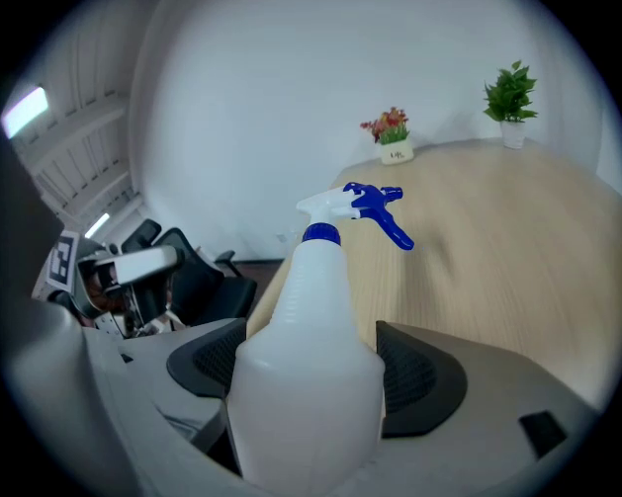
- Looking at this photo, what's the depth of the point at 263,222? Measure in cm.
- ~148.0 centimetres
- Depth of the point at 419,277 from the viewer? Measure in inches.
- ~7.3 inches
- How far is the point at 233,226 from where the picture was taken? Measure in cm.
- ~173.2 centimetres
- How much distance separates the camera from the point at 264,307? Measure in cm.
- ~28.6 centimetres
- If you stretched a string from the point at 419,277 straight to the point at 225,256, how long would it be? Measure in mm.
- ~1145 millimetres
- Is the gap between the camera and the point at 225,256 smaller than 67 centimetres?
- No
